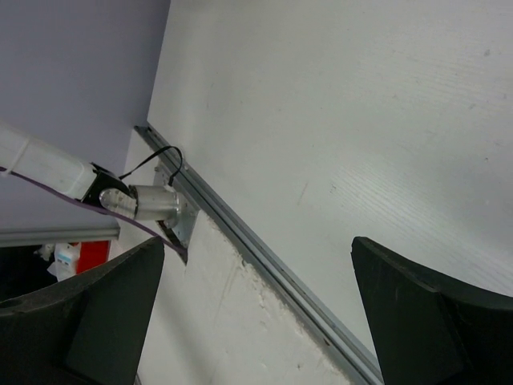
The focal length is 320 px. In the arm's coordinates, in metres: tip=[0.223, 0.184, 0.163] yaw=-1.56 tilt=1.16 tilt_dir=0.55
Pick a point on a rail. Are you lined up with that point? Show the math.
Rail: pixel (264, 261)
Spot straight below the gripper: (417, 230)
Gap right in the picture: about -0.195 m
Gap up in the picture: about -0.045 m
Picture right, in the arm's axes = (cos(yaw), sin(yaw)) = (cos(-1.56), sin(-1.56)) = (0.011, -1.000)
Picture up, in the arm's axes = (-sin(yaw), cos(yaw)) = (1.000, 0.011)
Move = gap right * picture right + gap up * picture up = -0.195 * (0.011, -1.000) + (-0.045) * (1.000, 0.011) = (-0.047, 0.195) m
Target = tip + move = (0.223, 0.184) + (-0.047, 0.195) = (0.176, 0.379) m
Length of the move = sqrt((-0.047)^2 + 0.195^2) = 0.201 m
Lined up (within 0.02 m)? 0.201 >= 0.02, so no
